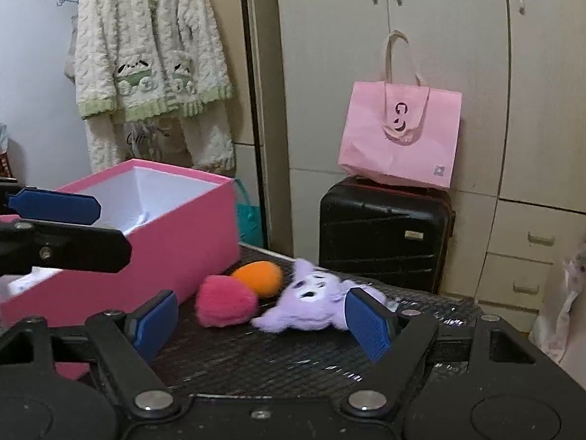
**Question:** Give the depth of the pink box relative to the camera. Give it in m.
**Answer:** 0.346

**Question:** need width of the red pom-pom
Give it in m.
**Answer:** 0.061

